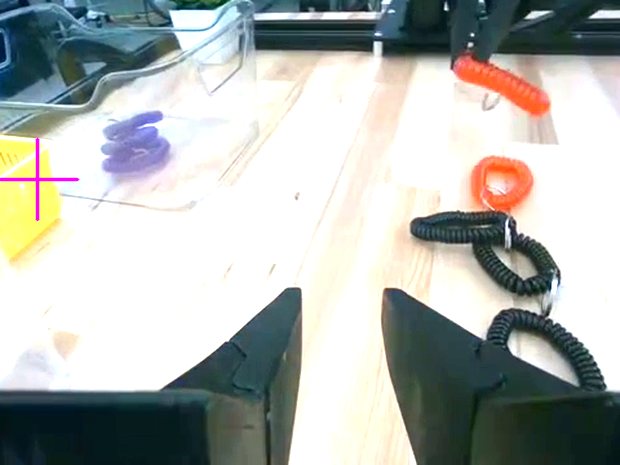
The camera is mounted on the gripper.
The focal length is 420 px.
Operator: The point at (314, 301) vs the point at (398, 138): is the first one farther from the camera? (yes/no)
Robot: no
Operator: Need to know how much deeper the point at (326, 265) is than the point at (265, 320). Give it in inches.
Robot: 7.1
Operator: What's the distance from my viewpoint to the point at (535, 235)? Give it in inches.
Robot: 10.7
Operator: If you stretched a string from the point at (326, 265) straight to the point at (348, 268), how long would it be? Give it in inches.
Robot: 0.6
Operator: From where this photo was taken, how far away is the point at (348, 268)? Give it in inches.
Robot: 10.3
